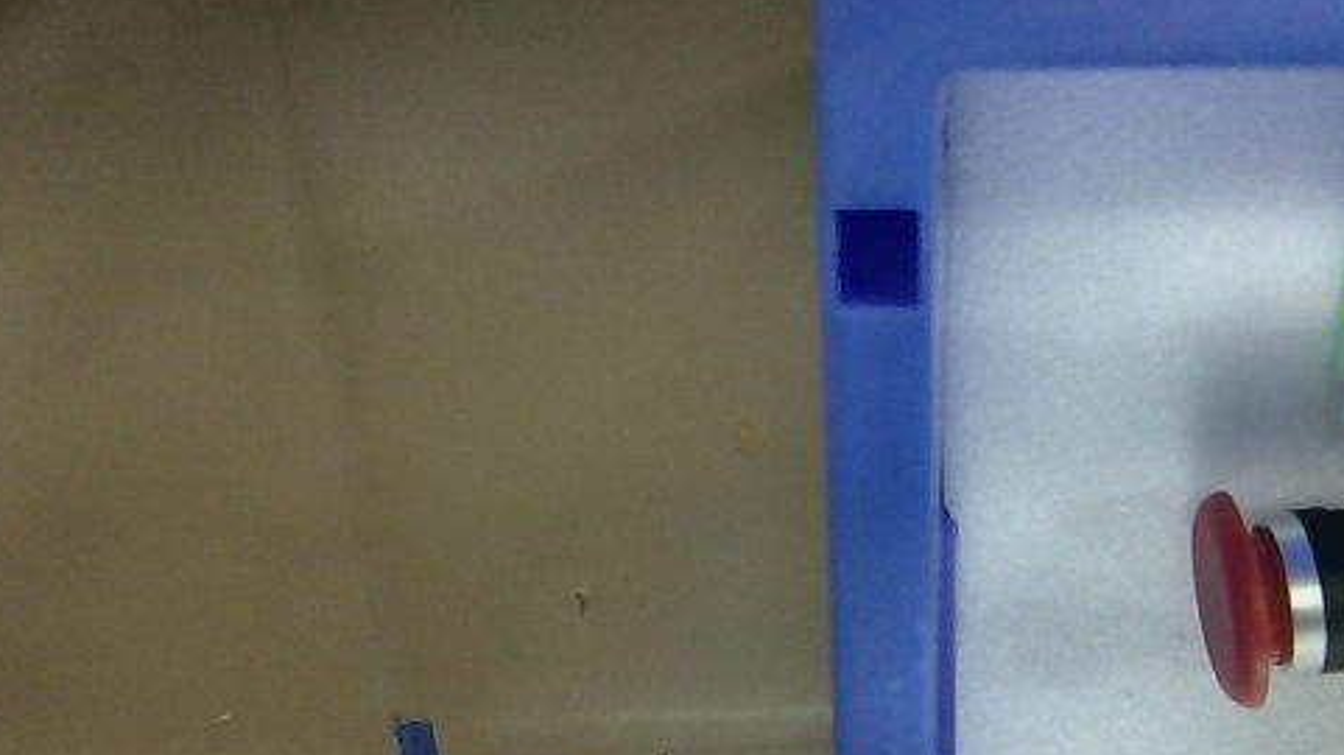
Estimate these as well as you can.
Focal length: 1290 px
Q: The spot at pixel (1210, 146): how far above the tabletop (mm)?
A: 24 millimeters
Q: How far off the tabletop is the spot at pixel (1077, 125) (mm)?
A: 24 millimeters
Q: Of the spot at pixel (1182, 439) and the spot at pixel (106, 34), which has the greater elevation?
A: the spot at pixel (1182, 439)
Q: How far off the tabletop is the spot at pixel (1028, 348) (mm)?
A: 25 millimeters
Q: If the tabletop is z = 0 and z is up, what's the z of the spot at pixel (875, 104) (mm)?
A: 138 millimeters
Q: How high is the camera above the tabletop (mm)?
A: 264 millimeters
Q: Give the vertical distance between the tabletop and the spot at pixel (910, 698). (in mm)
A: 136 millimeters
